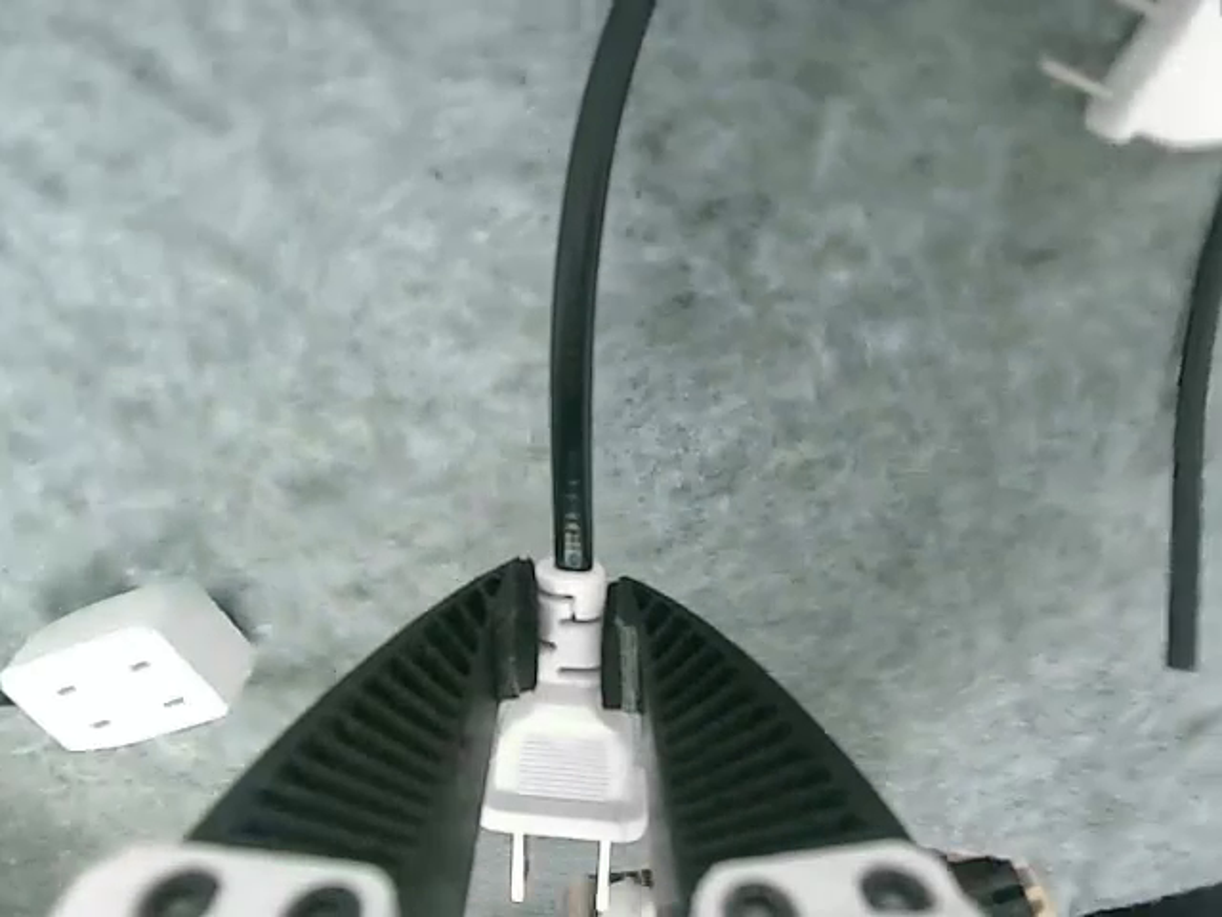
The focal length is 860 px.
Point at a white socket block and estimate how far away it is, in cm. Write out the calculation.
Location: (126, 663)
Edge pixels: (103, 600), (153, 738)
Span in pixels = √((153 − 103)² + (738 − 600)²) = 147 px
Actual span ≈ 3.4 cm
Depth = focal length × actual span ÷ span in pixels = 860 × 3.4 ÷ 147 = 19.9 cm
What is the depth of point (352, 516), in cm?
19.4
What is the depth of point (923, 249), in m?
0.163
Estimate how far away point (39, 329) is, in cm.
17.4
